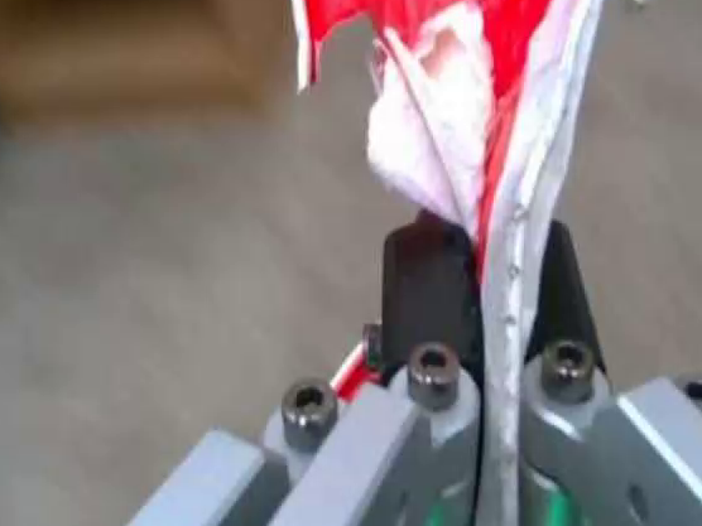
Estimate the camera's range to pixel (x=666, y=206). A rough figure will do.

582 mm

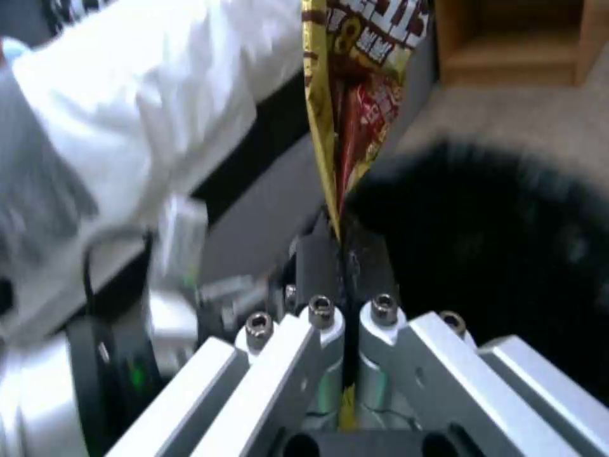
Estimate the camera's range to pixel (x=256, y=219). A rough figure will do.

802 mm

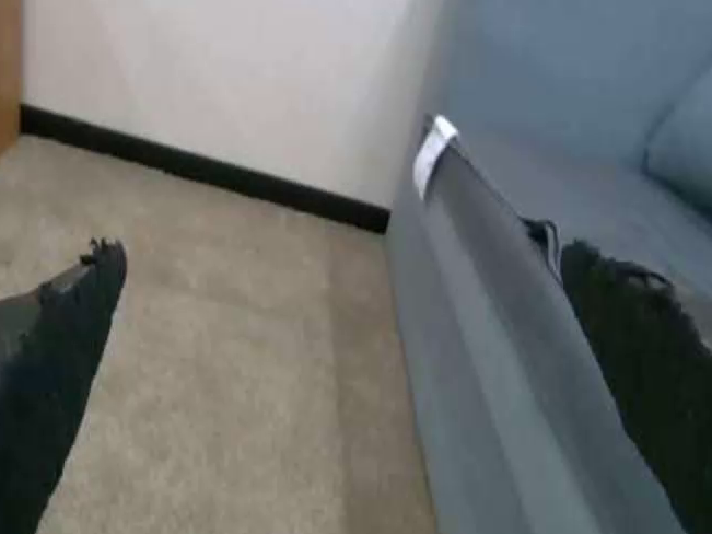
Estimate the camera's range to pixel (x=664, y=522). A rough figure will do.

340 mm

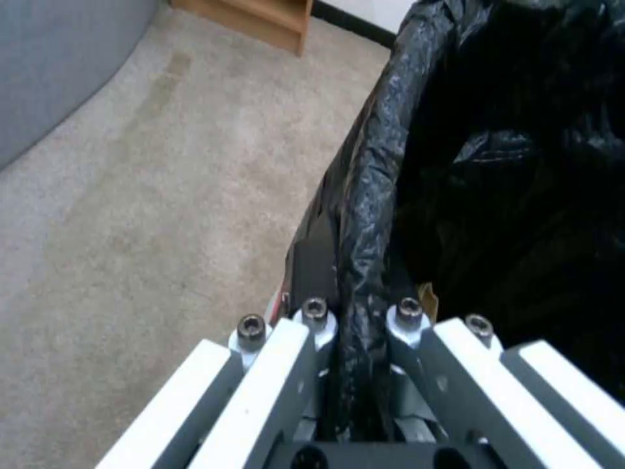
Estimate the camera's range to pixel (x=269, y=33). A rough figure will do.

962 mm

